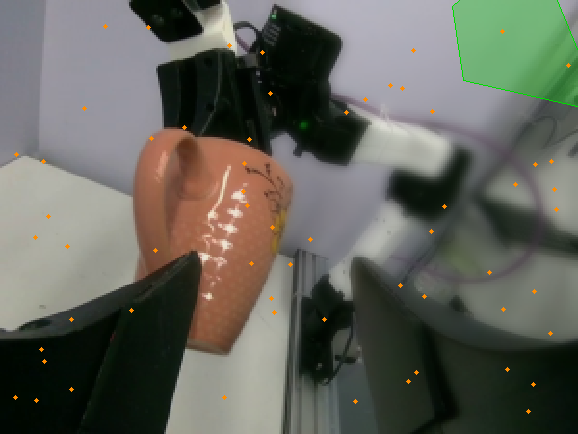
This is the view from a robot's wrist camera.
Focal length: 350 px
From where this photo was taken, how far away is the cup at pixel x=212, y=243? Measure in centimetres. 16.9 cm
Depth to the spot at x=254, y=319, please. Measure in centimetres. 71.4 cm
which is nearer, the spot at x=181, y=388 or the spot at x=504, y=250 the spot at x=181, y=388
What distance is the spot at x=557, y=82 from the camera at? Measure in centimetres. 71.8 cm
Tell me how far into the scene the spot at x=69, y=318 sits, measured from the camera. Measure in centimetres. 7.9 cm
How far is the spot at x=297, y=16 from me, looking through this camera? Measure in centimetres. 29.2 cm
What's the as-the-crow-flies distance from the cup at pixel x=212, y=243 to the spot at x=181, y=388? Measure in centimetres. 46.2 cm
